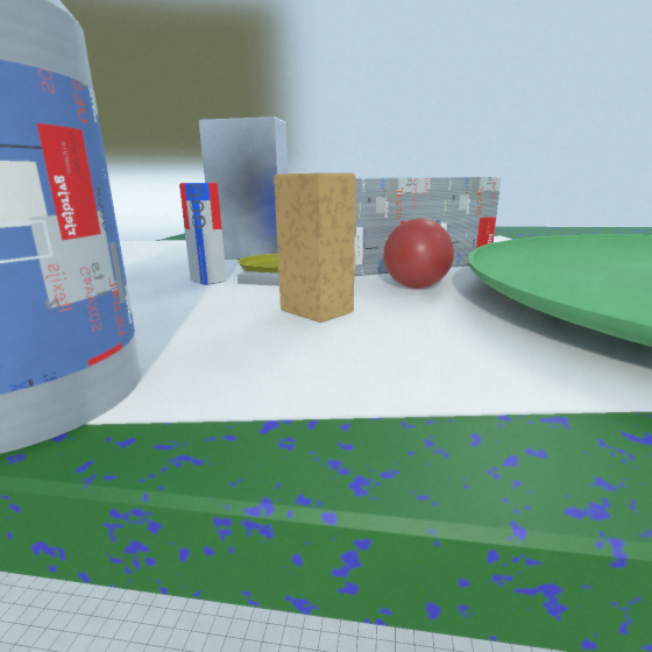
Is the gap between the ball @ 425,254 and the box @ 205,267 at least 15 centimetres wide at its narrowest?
No
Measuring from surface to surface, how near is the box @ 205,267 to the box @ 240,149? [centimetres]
7 centimetres
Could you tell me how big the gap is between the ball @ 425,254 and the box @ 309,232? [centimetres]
4 centimetres
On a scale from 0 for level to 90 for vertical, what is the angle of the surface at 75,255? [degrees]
90°
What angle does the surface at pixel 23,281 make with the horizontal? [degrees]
90°
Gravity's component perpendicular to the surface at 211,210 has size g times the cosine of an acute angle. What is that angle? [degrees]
90°
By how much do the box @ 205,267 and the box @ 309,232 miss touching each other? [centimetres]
7 centimetres
